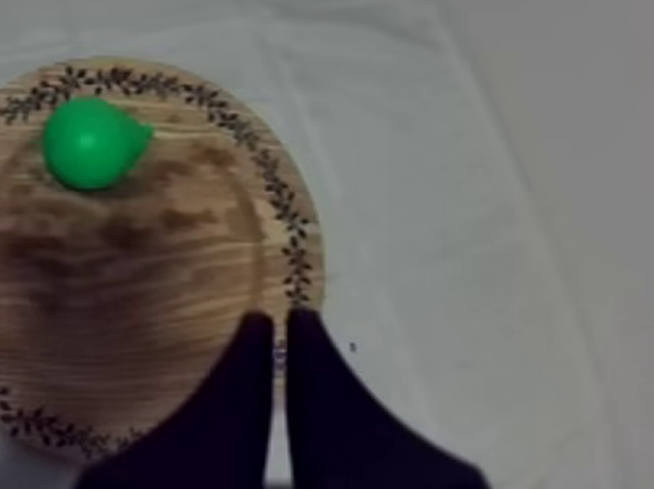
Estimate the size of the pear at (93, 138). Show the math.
Actual span ≈ 6.3 cm
Edge pixels: (66, 184), (113, 105)
Span in pixels = √((113 - 66)² + (184 - 105)²) = 92 px
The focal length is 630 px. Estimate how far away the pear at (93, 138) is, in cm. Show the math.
Distance = focal length × actual span / span in pixels = 630 × 6.3 / 92 = 43.1 cm
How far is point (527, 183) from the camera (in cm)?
61.1
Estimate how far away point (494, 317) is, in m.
0.55
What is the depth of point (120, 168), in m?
0.42
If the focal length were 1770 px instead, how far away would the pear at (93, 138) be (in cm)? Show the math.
Distance = focal length × actual span / span in pixels = 1770 × 6.3 / 92 = 121.2 cm
